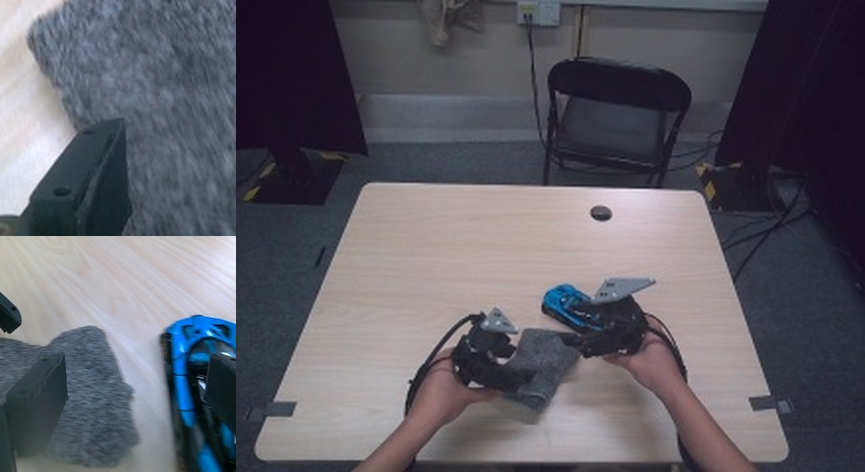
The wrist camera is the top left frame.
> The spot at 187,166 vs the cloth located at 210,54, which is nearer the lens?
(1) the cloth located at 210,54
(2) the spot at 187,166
(2)
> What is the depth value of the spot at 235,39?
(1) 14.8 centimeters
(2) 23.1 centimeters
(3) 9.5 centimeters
(1)
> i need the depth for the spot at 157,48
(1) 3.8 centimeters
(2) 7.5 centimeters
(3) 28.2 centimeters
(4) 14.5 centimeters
(4)
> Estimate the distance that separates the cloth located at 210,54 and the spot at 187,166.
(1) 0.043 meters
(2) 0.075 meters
(1)
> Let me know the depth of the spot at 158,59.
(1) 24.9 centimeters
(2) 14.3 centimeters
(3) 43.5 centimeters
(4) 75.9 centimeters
(2)
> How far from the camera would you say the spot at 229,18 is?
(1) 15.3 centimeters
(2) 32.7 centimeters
(1)
